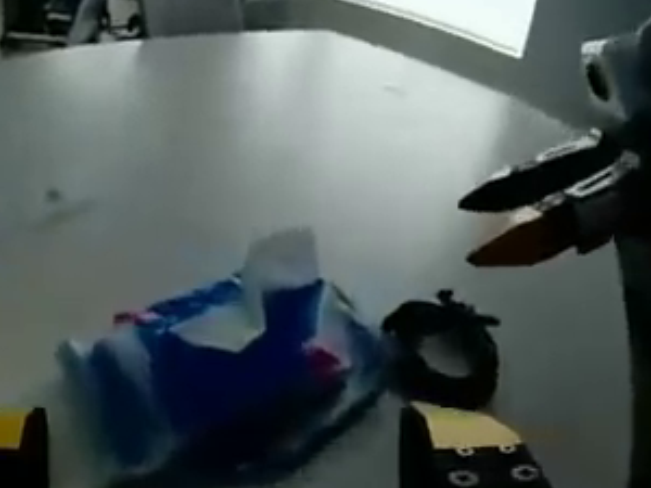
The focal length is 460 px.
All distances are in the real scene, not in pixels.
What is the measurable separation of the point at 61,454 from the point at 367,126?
0.61 metres

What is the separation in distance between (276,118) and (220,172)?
192 mm

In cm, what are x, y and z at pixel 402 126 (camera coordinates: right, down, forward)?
(12.9, -18.7, 72.6)

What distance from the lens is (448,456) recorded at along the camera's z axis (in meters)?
0.09

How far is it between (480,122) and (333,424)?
743 mm

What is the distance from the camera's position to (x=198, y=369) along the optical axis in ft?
0.83

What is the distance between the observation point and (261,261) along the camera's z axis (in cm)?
25.9

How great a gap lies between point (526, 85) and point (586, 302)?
1794 mm

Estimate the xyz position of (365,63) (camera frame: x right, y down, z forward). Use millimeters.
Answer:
(103, -414, 1012)

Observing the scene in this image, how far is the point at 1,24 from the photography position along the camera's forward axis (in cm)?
245.8

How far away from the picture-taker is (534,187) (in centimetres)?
29.2

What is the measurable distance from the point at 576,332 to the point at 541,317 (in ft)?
0.14

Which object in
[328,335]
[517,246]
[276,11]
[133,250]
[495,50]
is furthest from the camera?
[276,11]

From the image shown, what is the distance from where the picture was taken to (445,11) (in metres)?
2.07

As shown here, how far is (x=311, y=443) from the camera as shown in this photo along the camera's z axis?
274 millimetres

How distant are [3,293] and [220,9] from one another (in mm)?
1451

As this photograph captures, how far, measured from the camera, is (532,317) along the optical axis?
16.35 inches

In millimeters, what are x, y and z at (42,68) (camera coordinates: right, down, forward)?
(-512, -316, 678)

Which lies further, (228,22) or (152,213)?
(228,22)

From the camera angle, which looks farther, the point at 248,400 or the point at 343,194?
the point at 343,194

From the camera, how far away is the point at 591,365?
0.38m

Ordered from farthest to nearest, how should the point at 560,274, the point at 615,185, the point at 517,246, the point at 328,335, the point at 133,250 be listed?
1. the point at 560,274
2. the point at 133,250
3. the point at 328,335
4. the point at 517,246
5. the point at 615,185

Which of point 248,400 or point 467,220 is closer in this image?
point 248,400
